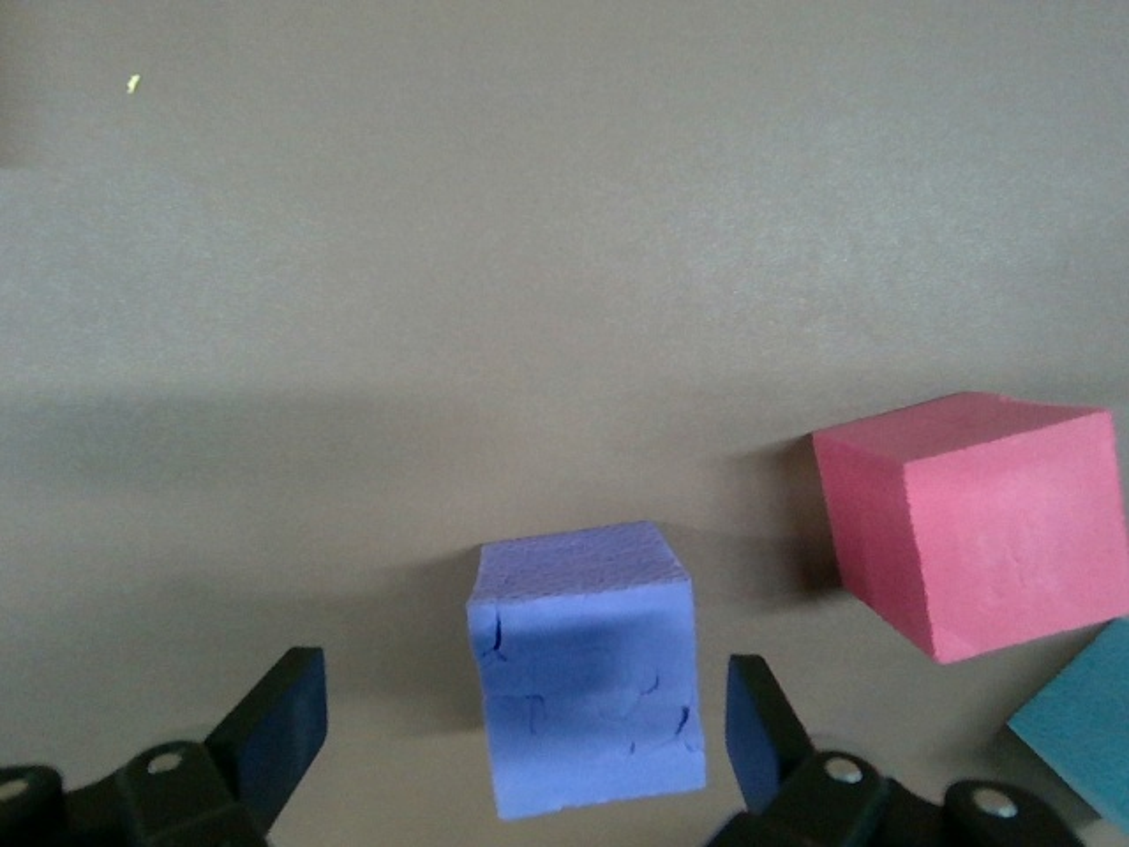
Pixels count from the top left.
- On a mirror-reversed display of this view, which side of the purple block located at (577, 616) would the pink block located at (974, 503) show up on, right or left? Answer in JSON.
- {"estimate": "left"}
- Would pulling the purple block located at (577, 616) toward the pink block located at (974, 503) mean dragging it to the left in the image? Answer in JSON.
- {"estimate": "no"}
